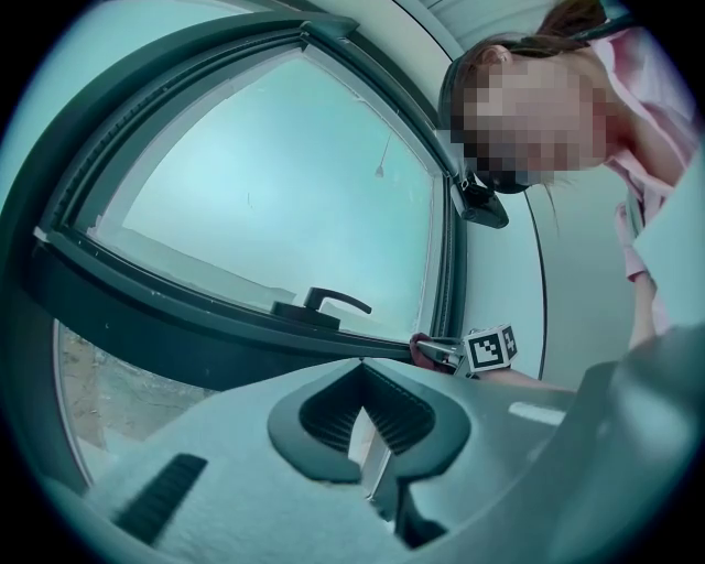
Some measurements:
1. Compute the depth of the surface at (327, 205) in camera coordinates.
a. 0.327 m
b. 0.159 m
a
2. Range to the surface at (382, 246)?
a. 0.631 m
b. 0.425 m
b
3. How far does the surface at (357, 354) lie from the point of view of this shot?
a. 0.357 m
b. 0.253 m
b
